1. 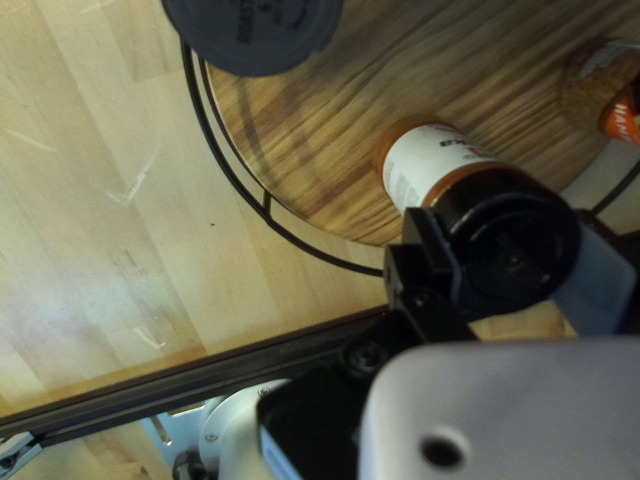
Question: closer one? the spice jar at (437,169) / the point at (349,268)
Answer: The spice jar at (437,169).

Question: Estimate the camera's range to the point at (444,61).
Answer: It's about 9.0 inches away.

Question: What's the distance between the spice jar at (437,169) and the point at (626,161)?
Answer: Just about 7.7 inches.

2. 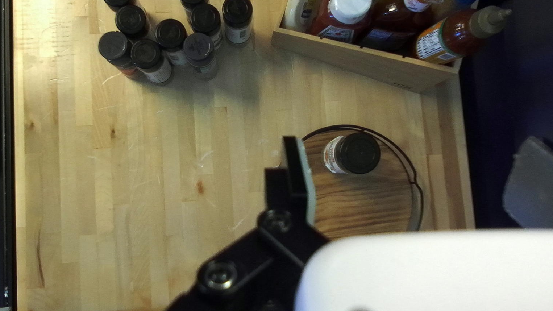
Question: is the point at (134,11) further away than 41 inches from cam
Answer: nope

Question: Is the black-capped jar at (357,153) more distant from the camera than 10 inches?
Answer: yep

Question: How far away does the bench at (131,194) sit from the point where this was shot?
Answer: Around 24.5 inches.

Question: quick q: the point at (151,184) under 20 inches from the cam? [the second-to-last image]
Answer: yep

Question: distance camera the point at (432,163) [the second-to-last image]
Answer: 6.8 inches.

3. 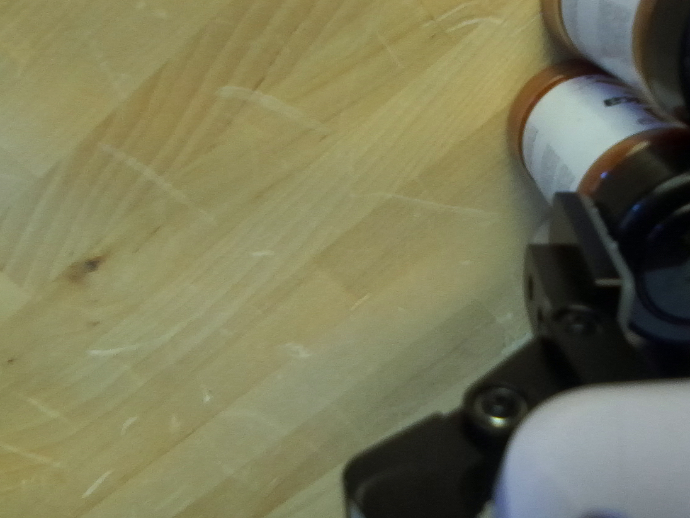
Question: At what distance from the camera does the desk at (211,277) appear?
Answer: It's about 10.3 inches away.

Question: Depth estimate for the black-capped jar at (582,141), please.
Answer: Close to 6.5 inches.

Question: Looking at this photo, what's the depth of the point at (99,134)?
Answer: Looks like 9.3 inches.

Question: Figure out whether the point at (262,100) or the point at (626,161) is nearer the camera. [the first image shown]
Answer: The point at (262,100) is in front.

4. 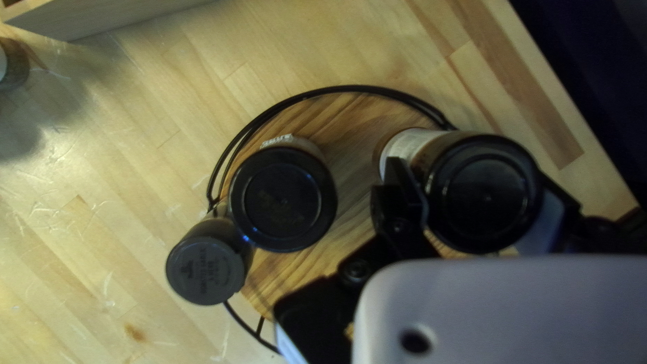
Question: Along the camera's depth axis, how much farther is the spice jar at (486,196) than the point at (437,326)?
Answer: Roughly 2.4 inches.

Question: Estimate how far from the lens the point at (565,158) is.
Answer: It's roughly 12.9 inches from the lens.

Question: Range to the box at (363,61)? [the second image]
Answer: I'd say 23.7 inches.

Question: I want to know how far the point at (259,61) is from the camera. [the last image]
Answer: The depth is 12.2 inches.

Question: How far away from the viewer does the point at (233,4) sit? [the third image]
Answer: Approximately 8.4 inches.

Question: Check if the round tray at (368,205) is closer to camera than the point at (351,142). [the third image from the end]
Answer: nope

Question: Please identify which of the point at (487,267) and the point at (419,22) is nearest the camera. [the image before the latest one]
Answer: The point at (419,22) is in front.

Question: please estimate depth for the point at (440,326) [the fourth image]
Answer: I'd say 2.6 inches.

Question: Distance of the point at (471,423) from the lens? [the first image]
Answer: The point at (471,423) sits about 2.7 inches away.

